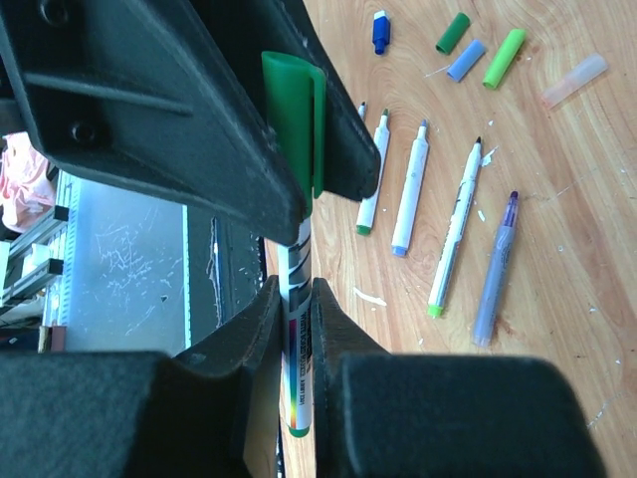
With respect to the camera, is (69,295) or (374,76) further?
(69,295)

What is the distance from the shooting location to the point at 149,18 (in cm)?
7.8

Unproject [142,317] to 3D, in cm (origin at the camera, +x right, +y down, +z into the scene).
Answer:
(-23.1, 10.8, 51.5)

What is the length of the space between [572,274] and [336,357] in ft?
0.718

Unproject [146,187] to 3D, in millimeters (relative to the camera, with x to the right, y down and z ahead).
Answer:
(-44, -13, 100)

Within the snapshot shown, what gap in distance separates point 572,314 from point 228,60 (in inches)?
9.27

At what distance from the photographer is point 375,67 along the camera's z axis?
0.362m

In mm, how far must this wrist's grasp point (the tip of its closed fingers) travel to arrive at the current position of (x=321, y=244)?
210

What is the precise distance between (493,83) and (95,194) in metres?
0.677

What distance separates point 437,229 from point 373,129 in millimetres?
113

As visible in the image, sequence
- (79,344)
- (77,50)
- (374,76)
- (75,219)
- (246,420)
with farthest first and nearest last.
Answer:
(75,219) → (79,344) → (374,76) → (77,50) → (246,420)

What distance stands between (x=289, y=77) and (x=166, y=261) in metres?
0.463

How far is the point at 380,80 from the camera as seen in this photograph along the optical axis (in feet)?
1.167

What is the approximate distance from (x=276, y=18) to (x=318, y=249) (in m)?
0.271

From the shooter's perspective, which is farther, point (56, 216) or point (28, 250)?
point (28, 250)

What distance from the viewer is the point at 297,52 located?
96 mm

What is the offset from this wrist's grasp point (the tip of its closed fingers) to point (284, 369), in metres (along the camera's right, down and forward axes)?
(-0.004, 0.026, -0.016)

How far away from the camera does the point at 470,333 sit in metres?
0.263

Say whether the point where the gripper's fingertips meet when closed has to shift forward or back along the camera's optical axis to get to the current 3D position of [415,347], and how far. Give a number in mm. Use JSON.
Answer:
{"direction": "forward", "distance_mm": 135}

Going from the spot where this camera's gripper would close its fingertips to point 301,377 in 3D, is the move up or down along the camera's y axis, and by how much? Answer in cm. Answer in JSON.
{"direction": "down", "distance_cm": 2.9}

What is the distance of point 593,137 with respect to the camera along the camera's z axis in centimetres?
24.2

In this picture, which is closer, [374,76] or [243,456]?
[243,456]

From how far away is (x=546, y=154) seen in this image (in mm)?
256

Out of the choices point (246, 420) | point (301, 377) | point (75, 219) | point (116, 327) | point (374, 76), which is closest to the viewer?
point (246, 420)

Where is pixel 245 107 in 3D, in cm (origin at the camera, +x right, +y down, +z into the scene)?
(-1.5, -2.7, 8.0)

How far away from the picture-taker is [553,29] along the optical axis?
0.887 feet

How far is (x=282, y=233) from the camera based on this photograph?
0.084 m
